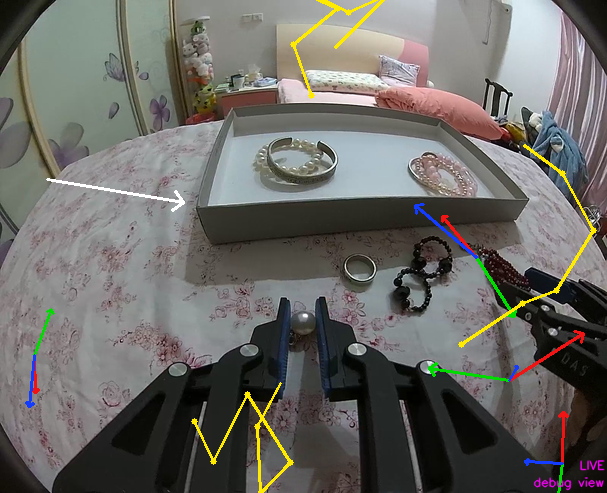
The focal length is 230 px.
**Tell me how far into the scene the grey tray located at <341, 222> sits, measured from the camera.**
15.4 centimeters or so.

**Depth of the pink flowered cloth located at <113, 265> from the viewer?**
Looks like 13.9 centimeters.

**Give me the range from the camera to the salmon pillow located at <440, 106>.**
Somewhere near 89.8 centimeters.

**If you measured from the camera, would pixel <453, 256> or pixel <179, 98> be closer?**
It looks like pixel <453, 256> is nearer.

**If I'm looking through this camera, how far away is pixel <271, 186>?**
Somewhere near 19.7 centimeters.

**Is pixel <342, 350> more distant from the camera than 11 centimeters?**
no

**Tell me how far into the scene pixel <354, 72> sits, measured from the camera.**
160.5 centimeters, roughly.

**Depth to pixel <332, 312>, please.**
Roughly 12.8 centimeters from the viewpoint.

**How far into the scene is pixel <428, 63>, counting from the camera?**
153.0 centimeters.

